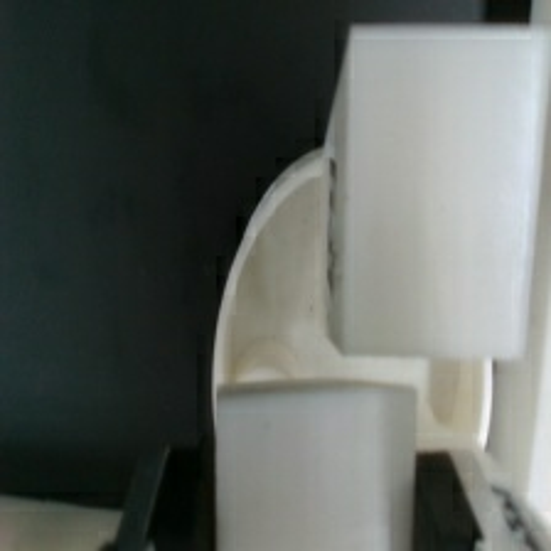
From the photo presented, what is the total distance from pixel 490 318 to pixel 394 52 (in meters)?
0.034

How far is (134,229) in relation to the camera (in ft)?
0.547

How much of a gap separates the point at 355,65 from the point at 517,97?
0.030m

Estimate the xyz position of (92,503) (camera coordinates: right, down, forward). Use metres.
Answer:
(-0.088, 0.061, 0.183)

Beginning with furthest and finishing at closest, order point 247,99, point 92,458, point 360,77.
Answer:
point 92,458 > point 247,99 > point 360,77

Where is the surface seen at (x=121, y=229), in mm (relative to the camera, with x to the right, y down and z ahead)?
(-68, -10, 167)

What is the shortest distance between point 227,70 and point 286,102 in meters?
0.025

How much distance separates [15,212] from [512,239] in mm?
183

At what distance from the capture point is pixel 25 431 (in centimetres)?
17.9

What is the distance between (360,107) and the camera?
0.233 ft

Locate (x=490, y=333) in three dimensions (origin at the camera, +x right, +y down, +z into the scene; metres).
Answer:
(0.040, 0.007, 0.074)

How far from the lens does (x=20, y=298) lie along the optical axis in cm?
17.2

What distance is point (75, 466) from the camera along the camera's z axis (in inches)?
7.13

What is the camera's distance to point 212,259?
16.8 centimetres

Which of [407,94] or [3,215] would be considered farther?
[3,215]

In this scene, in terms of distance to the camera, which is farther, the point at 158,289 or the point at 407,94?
the point at 158,289

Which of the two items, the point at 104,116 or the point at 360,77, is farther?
the point at 104,116

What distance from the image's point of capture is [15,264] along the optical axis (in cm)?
17.0

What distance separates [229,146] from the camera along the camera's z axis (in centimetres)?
16.1

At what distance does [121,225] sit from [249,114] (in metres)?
0.061

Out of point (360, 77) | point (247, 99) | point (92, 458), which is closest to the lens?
point (360, 77)

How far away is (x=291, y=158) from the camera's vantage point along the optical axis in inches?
6.34

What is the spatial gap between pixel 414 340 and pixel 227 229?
0.104m
